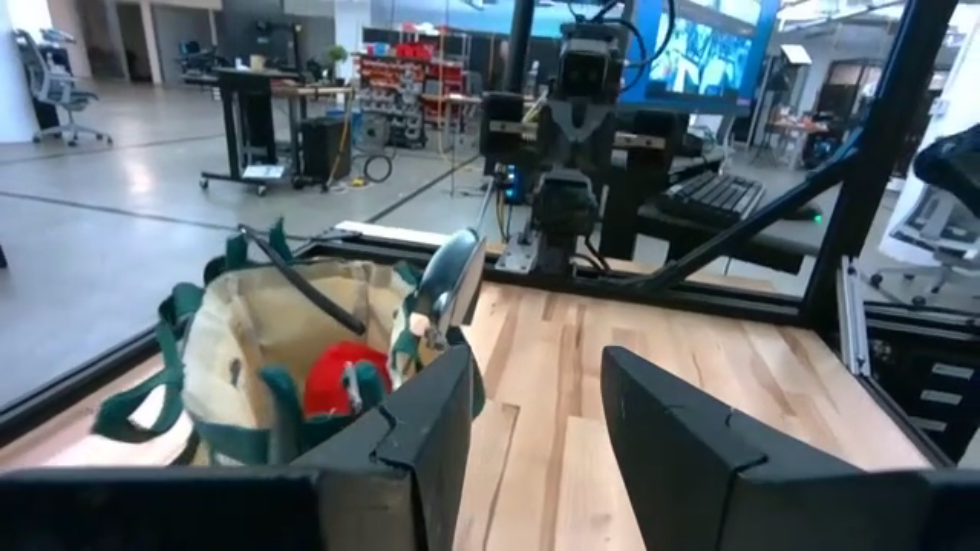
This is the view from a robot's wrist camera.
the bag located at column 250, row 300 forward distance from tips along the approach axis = 8.7 in
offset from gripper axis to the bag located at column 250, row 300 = Left 7.1 in and down 3.0 in
